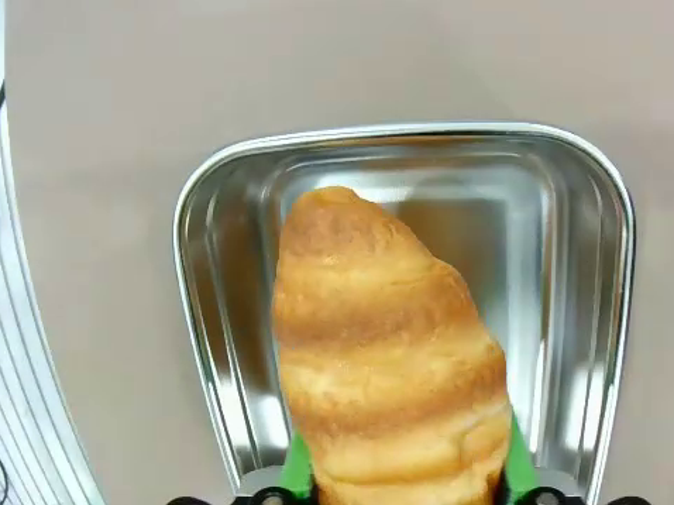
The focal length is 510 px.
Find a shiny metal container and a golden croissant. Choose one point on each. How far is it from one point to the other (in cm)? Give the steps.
Shiny metal container: at (405, 134), depth: about 12.2 cm
Golden croissant: at (392, 395), depth: about 10.2 cm
Gap across the image: about 6.0 cm
Depth gap = 12.2 - 10.2 = 2.0 cm
Total distance = sqrt(gap across the image^2 + depth gap^2) = sqrt(6.0^2 + 2.0^2) = 6.3 cm
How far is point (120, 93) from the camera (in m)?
0.175
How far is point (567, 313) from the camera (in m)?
0.180
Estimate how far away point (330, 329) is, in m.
0.103
